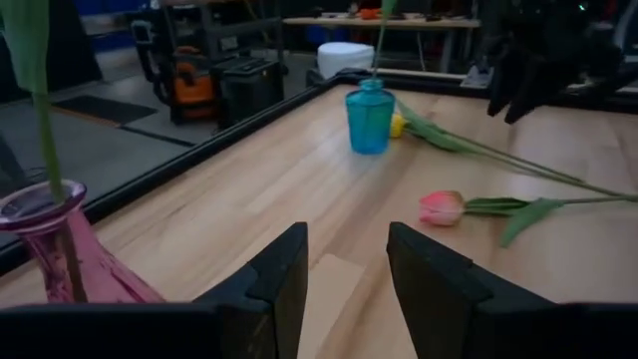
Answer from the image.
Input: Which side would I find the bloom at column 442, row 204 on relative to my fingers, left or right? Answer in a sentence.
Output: The lateral correction needed for the bloom at column 442, row 204 is to the right.
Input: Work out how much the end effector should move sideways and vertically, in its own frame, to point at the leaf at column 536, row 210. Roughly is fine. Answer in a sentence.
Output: Aligning the claw with the leaf at column 536, row 210 in the gripper's frame takes 0.22 m right and 0.09 m down.
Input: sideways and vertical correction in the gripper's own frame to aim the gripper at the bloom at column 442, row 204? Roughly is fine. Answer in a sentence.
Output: The alignment correction needed for the bloom at column 442, row 204 in the end effector's frame is 0.11 m right and 0.08 m down.
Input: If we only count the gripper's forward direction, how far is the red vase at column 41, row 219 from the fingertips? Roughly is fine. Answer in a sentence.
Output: Projected onto the approach axis, the distance from the fingertips to the red vase at column 41, row 219 comes to 0.02 m.
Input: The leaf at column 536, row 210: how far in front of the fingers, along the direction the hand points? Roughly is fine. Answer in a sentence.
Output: Ignoring sideways offset, the leaf at column 536, row 210 is ahead of the fingertips along the tool axis by 0.21 m.
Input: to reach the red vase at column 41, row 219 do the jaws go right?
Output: no
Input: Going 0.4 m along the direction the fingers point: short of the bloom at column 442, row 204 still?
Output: no
